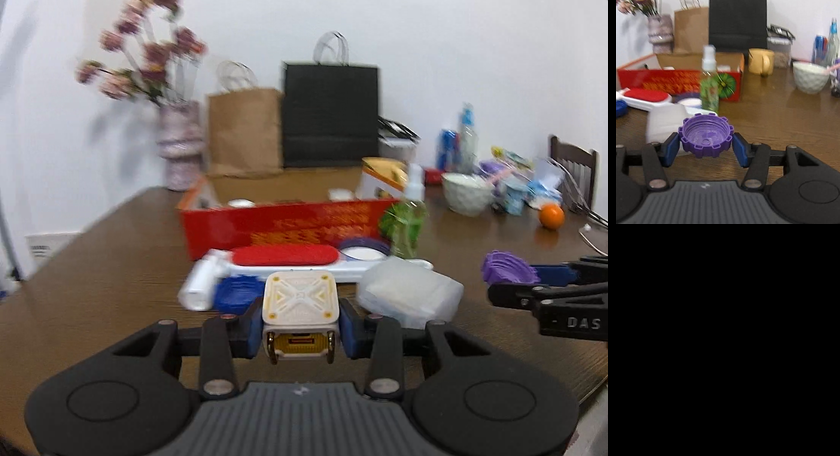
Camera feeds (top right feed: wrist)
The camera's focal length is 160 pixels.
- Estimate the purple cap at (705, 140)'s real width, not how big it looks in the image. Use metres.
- 0.047 metres
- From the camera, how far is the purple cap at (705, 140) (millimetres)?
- 143 millimetres
